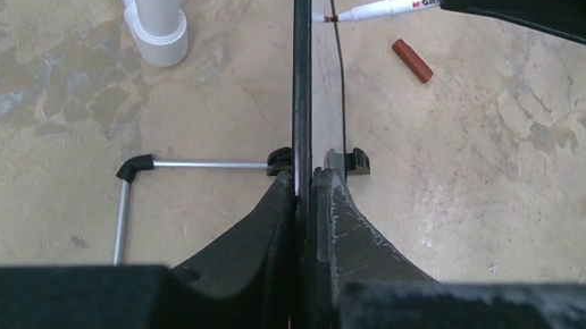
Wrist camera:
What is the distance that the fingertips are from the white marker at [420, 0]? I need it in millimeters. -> 132 millimeters.
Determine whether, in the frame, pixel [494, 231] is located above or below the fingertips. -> Below.
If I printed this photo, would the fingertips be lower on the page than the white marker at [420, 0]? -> Yes.
